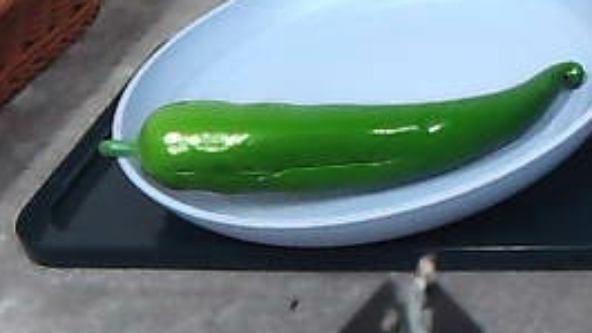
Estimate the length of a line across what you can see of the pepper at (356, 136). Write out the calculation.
Physical size ~ 13.7 cm
Edge pixels: (140, 158), (536, 119)
Apparent size = sqrt((536 - 140)**2 + (158 - 119)**2) = 398 px
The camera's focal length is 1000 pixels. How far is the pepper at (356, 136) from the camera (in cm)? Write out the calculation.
Depth = focal length * physical size / apparent size = 1000 * 13.7 / 398 = 34.4 cm
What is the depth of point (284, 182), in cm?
33.8
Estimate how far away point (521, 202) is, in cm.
33.6
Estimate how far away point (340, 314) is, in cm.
31.6
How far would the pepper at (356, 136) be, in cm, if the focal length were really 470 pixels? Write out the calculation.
Depth = focal length * physical size / apparent size = 470 * 13.7 / 398 = 16.2 cm
